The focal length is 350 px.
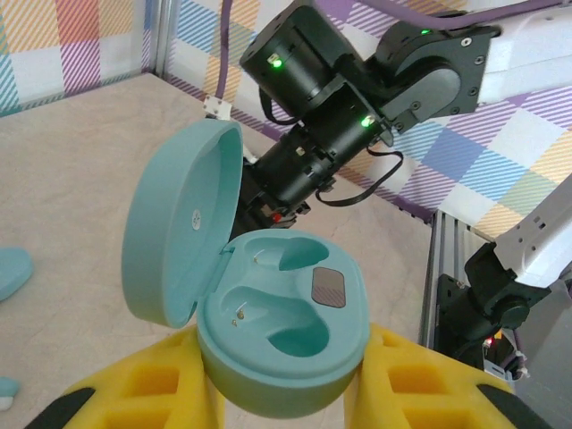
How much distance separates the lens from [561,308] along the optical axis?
652 millimetres

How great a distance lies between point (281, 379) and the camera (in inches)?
2.50

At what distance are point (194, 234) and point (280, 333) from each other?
35 mm

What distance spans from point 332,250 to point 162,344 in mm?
52

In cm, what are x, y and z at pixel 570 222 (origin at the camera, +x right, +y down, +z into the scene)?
(30.3, 0.8, 36.3)

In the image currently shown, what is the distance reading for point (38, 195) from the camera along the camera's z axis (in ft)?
1.493

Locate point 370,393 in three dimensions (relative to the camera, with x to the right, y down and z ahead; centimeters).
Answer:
(1.6, 3.2, 6.2)

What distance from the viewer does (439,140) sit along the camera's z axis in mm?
703

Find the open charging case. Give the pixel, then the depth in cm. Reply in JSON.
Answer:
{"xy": [277, 331], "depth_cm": 7.9}

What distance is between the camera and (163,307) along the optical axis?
2.77 inches

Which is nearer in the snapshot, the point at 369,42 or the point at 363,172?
the point at 369,42

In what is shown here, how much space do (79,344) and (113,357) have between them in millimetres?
35

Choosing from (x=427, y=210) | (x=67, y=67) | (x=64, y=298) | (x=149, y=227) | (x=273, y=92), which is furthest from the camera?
(x=427, y=210)

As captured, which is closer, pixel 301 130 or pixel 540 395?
pixel 301 130

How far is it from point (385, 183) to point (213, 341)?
0.772 meters

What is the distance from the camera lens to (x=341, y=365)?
0.067 metres

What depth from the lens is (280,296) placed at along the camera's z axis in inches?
3.25

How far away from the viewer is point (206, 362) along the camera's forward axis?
0.071 meters
